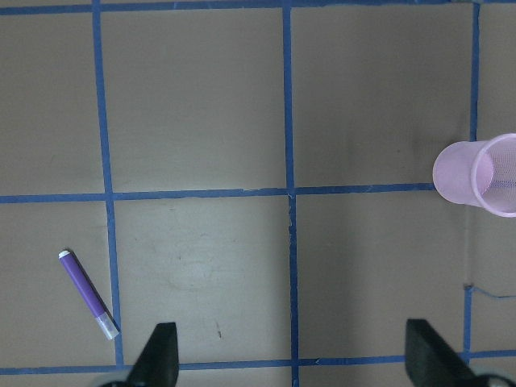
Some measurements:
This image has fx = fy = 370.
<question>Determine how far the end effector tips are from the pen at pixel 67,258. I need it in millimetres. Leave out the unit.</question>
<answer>429</answer>
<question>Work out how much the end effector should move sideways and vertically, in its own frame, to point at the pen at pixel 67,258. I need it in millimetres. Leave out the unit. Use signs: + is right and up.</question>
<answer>-270, -64</answer>
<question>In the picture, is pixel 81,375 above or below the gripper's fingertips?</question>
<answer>below</answer>
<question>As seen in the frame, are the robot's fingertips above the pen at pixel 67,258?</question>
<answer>no</answer>
